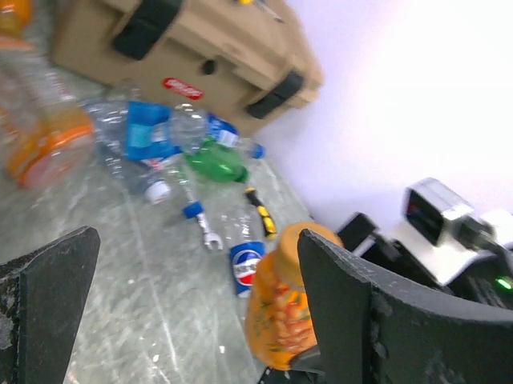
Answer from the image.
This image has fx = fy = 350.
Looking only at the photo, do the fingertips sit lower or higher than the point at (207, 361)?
Higher.
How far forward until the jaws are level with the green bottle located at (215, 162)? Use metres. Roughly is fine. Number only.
0.33
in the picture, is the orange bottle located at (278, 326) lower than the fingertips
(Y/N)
Y.
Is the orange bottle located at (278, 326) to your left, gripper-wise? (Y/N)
N.
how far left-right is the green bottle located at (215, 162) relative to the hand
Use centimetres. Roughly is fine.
right: 1
